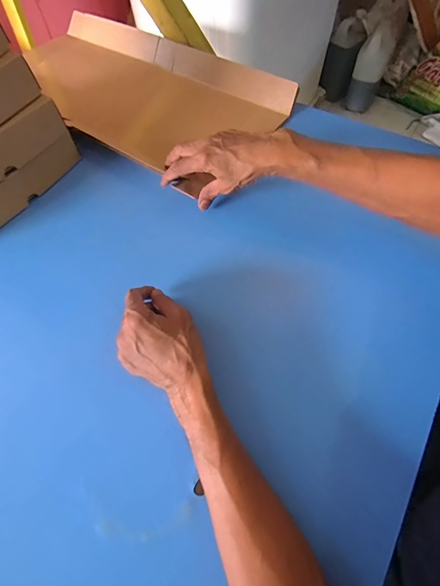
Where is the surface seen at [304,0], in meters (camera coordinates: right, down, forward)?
(0.307, -1.060, 1.208)

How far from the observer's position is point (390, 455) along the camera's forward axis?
1.200 feet

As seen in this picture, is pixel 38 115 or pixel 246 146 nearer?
pixel 246 146

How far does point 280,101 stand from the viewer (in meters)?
0.585

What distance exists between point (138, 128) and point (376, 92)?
1473 millimetres

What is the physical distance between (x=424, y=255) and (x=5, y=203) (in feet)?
1.911

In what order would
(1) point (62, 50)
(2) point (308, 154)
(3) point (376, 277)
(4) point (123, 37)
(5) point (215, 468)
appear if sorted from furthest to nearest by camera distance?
1. (4) point (123, 37)
2. (1) point (62, 50)
3. (3) point (376, 277)
4. (2) point (308, 154)
5. (5) point (215, 468)

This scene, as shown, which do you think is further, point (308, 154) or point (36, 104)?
point (36, 104)

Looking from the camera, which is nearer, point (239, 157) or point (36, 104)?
point (239, 157)

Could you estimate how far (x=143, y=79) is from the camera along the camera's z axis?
0.648 m

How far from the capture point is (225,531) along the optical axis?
0.891 ft

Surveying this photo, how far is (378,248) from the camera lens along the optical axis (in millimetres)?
447

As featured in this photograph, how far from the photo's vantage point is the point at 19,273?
49.3 cm

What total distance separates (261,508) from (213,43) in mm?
1096

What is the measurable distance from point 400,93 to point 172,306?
1740 millimetres

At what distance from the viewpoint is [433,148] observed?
0.541 metres

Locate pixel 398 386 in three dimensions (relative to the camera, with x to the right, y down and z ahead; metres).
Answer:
(0.212, 0.111, 0.401)

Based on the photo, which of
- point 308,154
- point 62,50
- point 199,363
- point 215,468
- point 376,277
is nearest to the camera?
point 215,468

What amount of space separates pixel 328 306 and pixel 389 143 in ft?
1.035

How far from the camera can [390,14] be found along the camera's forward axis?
1.425 metres

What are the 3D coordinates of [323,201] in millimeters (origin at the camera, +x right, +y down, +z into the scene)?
(143, -125, 460)

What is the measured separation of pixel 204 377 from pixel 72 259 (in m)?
0.324

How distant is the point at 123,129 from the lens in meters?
0.607
